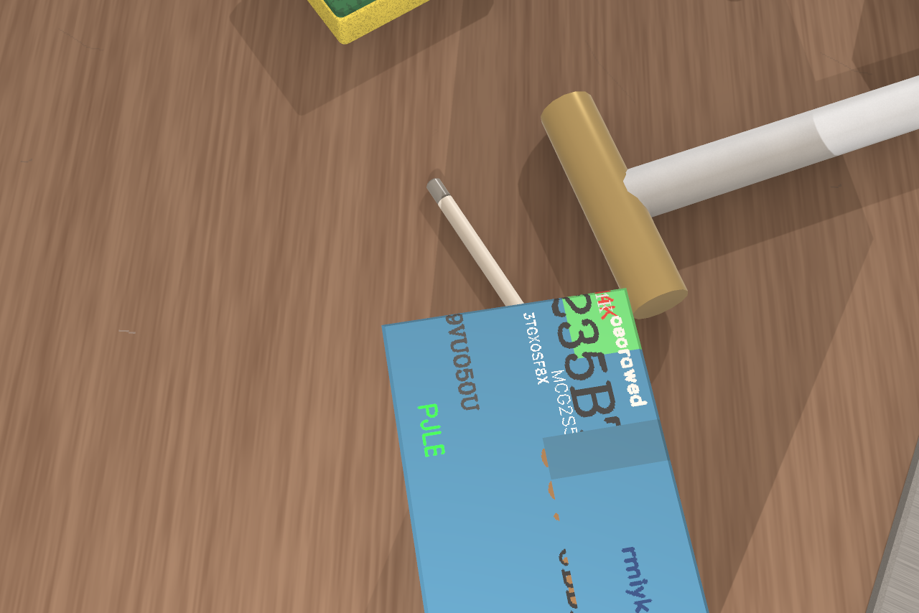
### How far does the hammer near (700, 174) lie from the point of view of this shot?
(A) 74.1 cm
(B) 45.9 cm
B

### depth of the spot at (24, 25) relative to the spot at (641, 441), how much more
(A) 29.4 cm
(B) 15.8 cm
A

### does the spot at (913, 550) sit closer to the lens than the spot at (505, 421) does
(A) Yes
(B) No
B

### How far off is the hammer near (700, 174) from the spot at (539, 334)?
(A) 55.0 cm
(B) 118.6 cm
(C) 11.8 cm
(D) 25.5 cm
D

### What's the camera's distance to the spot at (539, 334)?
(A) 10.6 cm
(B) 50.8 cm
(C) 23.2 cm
C

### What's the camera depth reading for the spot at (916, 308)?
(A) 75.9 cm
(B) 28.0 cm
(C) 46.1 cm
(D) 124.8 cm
C

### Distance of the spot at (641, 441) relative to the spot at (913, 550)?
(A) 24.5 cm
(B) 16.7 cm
A

